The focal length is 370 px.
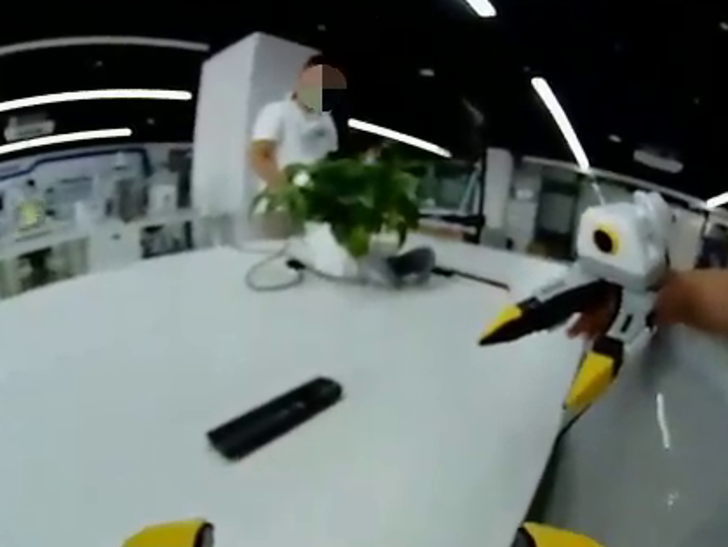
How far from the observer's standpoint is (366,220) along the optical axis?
753mm

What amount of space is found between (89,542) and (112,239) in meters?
1.944

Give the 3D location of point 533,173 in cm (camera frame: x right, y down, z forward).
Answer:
(170.4, -108.1, 341.4)

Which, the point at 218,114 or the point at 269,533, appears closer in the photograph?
the point at 269,533

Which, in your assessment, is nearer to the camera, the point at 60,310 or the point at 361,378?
the point at 361,378

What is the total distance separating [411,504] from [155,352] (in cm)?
38.9

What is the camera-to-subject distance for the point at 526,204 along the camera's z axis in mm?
3466

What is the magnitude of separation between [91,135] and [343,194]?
3557 millimetres

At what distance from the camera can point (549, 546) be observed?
7.0cm

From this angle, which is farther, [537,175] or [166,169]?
[537,175]

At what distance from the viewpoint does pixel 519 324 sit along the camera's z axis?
0.909 ft

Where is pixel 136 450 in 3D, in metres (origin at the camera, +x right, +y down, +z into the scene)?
(-0.212, 0.152, 0.264)

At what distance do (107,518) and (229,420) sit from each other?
0.159 m

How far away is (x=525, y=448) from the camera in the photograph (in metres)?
0.295

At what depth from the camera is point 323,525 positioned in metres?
0.215

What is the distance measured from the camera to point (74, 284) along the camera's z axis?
74.0 cm

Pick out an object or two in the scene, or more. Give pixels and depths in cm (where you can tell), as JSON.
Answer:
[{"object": "large white table", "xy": [54, 469]}, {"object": "looped cable", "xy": [272, 269]}, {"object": "black remote control", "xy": [276, 417], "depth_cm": 31.8}, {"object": "potted plant", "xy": [347, 204], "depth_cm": 74.2}]

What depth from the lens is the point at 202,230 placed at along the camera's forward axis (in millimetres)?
2095
